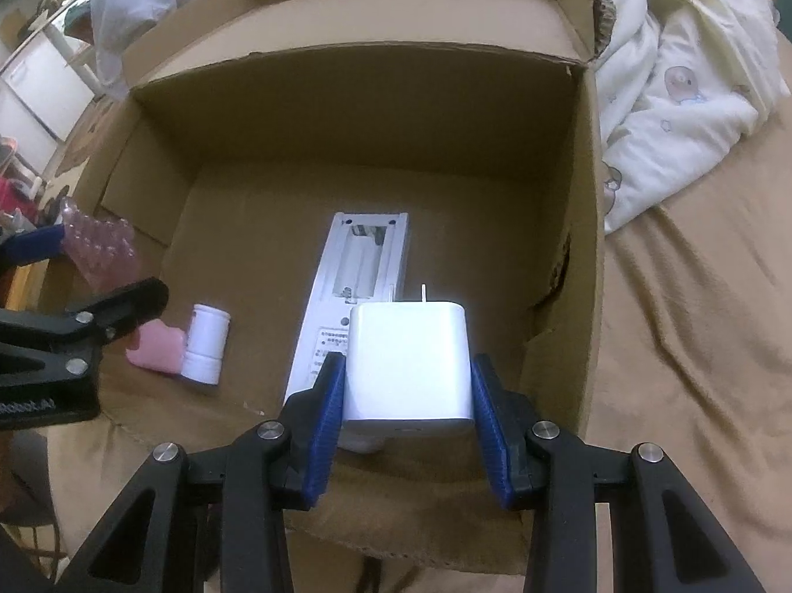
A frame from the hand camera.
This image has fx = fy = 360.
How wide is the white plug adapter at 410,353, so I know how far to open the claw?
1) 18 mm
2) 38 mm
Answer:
2) 38 mm
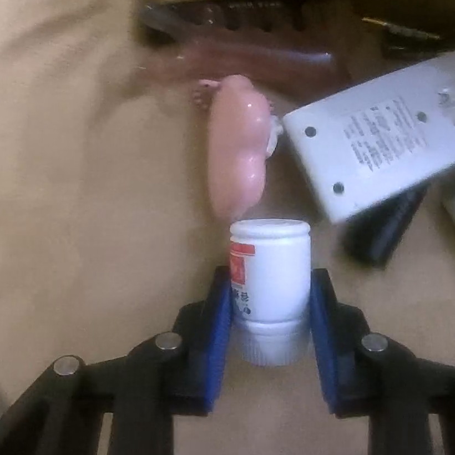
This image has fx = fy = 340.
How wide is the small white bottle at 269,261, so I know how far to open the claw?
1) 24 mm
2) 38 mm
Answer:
1) 24 mm
